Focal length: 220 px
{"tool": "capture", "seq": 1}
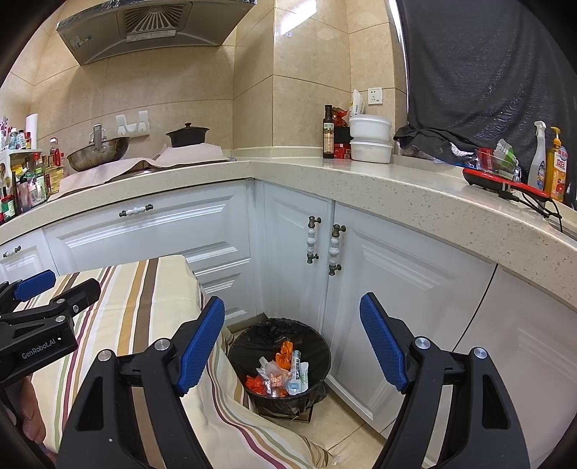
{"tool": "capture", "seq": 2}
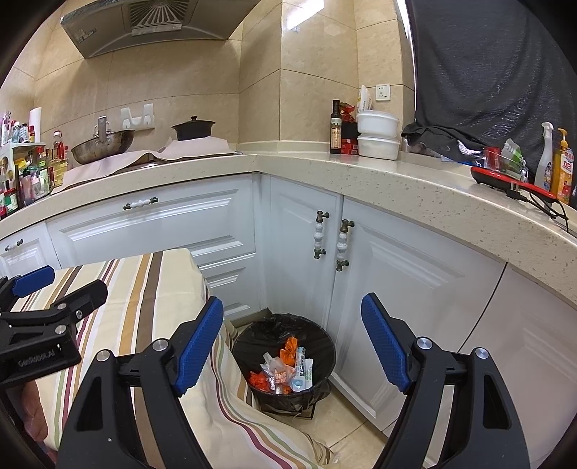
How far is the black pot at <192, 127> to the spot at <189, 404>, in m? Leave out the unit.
0.920
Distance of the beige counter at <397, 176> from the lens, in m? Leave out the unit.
0.291
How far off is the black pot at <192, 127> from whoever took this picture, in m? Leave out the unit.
0.759
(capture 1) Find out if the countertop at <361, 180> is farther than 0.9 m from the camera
no
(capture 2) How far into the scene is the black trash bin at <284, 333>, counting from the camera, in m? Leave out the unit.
0.638
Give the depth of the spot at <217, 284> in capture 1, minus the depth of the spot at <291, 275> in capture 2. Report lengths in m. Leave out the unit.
0.109
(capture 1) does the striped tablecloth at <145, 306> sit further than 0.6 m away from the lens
no
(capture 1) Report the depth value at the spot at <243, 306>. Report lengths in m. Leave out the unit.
0.934
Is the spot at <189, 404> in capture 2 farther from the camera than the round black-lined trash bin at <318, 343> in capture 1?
no
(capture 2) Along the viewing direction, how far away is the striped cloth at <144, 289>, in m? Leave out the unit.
0.370
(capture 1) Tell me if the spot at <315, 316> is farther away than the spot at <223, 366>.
yes
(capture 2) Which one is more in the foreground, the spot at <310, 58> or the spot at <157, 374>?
spot at <157, 374>
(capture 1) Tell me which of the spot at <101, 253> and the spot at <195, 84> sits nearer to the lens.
spot at <101, 253>
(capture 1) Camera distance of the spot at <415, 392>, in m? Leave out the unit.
0.051
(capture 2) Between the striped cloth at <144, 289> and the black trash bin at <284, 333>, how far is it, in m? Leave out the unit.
0.427
